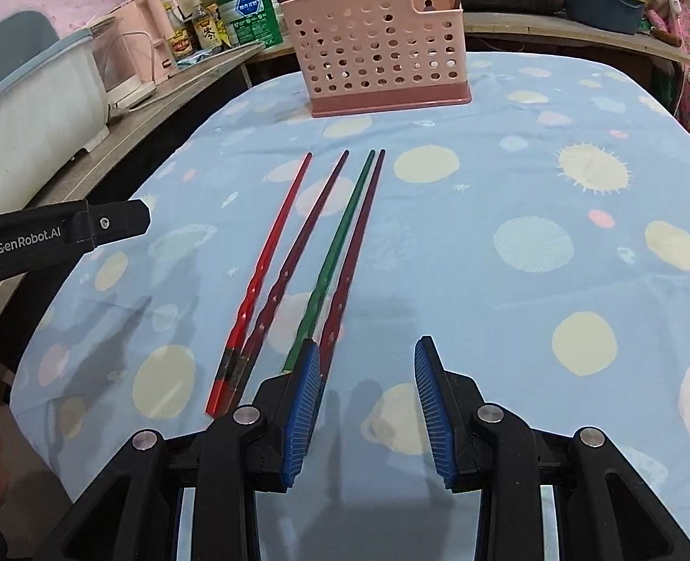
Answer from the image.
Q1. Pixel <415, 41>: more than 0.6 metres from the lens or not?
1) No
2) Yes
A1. 1

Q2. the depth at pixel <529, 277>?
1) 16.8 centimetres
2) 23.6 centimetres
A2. 1

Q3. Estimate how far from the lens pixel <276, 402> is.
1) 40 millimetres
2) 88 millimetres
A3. 2

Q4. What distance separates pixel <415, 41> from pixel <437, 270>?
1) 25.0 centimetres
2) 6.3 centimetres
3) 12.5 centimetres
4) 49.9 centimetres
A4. 1

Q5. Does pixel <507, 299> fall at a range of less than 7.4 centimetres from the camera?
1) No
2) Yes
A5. 1

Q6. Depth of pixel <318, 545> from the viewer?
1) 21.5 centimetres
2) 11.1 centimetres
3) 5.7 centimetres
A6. 2

